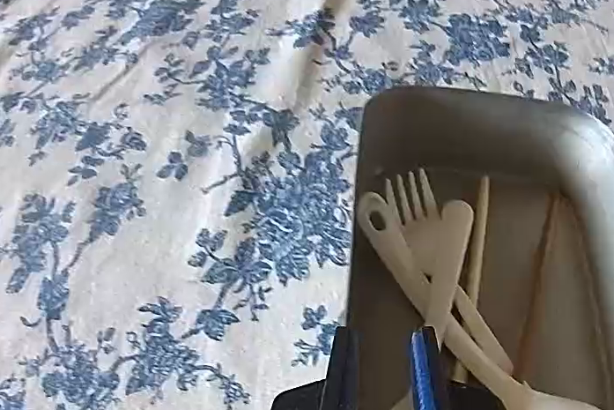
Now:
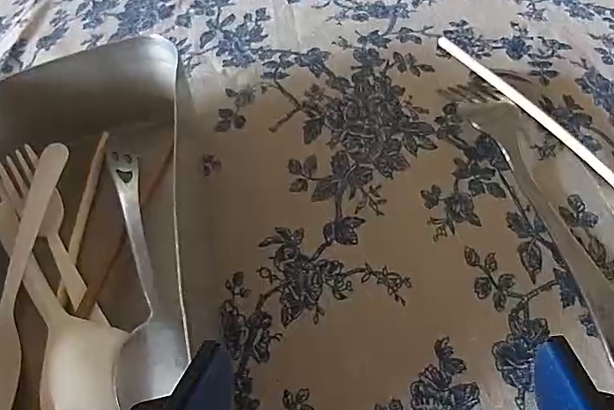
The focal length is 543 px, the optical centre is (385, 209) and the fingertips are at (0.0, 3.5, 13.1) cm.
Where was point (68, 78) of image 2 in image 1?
[483, 115]
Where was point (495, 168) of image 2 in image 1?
out of view
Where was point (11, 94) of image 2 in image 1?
[416, 107]
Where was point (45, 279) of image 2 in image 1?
[472, 341]
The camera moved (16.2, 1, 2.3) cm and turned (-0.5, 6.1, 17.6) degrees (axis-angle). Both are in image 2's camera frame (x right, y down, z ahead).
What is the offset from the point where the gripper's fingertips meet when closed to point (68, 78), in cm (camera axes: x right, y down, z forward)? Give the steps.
Match in image 1: (483, 115)
Lens distortion: too large to triangulate
Estimated depth ≈ 23.3 cm
Right of the camera ≈ -15.9 cm
Down from the camera ≈ -6.6 cm
Offset = (right, down, depth) - fingertips = (-15.9, -6.6, 23.3) - (0.0, 3.5, 13.1) = (-15.9, -10.1, 10.2) cm
Between the fingers? no
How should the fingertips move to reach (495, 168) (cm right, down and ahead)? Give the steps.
Match in image 1: out of view, so can't triangulate
Estimated depth ≈ 24.9 cm
Right of the camera = (x - centre x) * depth / focal length = (495 - 385) * 24.9 / 543 = 5.0 cm
Down from the camera = (y - centre y) * depth / focal length = (168 - 209) * 24.9 / 543 = -1.9 cm
Offset = (right, down, depth) - fingertips = (5.0, -1.9, 24.9) - (0.0, 3.5, 13.1) = (5.0, -5.4, 11.8) cm
Between the fingers? no
